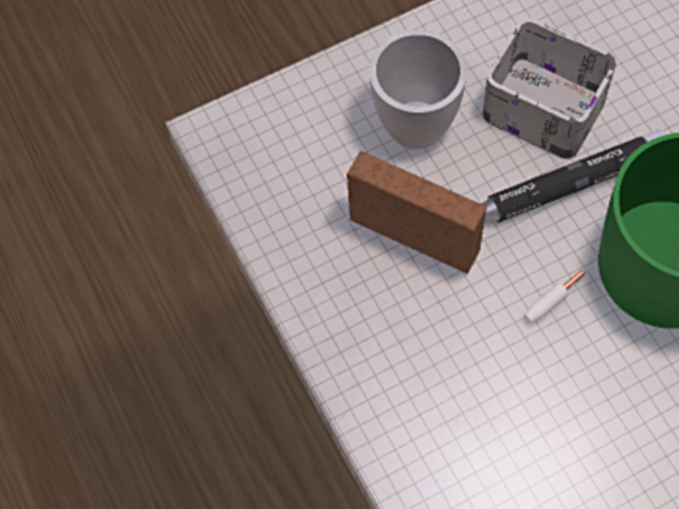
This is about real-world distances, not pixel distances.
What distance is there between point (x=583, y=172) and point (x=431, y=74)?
4.6 inches
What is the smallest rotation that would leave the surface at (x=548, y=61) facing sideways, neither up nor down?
1°
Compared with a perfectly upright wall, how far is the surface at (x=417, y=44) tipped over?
2°
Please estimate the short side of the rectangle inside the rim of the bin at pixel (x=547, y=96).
2.0 inches
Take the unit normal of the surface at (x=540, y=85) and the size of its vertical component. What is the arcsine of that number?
90°
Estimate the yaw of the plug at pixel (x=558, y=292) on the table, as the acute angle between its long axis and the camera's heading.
55°
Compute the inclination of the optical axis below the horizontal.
66°
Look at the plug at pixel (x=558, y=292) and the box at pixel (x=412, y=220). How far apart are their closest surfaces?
1.7 inches
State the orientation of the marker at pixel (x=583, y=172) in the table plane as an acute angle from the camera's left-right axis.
22°
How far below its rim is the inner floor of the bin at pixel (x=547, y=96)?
1.8 inches
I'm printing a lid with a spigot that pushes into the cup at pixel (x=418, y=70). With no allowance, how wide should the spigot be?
2.0 inches
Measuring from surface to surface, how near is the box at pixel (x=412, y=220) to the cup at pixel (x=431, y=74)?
1.4 inches
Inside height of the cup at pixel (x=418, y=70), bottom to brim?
2.5 inches
